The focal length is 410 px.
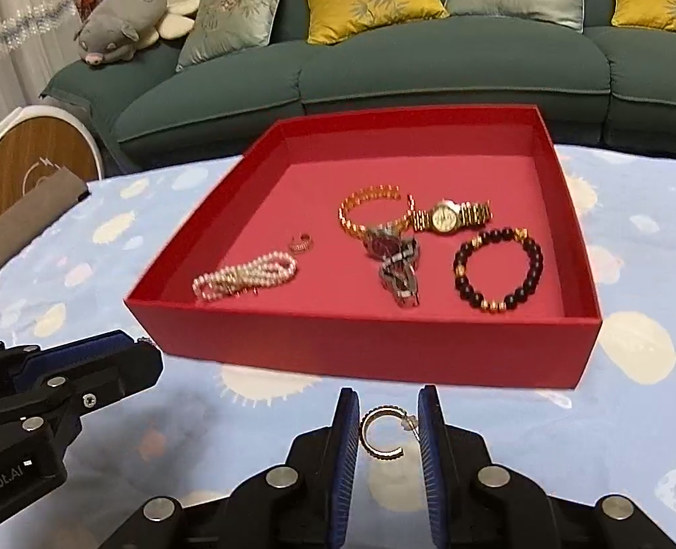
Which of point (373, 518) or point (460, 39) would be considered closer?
point (373, 518)

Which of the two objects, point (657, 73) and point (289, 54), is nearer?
point (657, 73)

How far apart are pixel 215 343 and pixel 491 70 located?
785mm

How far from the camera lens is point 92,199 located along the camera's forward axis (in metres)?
0.521

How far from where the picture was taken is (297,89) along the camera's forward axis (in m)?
0.908

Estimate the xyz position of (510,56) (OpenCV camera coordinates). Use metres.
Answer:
(0.347, -0.464, 0.715)

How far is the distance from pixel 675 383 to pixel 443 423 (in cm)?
14.5

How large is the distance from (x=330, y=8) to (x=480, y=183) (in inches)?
42.16

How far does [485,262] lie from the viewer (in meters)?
0.237

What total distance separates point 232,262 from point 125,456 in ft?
0.516

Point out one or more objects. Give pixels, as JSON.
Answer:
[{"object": "earring", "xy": [383, 435]}]

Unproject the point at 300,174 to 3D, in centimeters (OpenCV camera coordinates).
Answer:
(-3.6, -9.4, 38.0)

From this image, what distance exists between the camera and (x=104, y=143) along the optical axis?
1.202 m

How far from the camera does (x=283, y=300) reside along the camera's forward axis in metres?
0.256

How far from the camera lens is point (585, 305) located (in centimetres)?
15.1

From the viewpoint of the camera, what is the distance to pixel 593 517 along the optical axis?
0.057 meters

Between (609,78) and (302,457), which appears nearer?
(302,457)

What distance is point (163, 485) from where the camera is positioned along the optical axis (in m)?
0.174
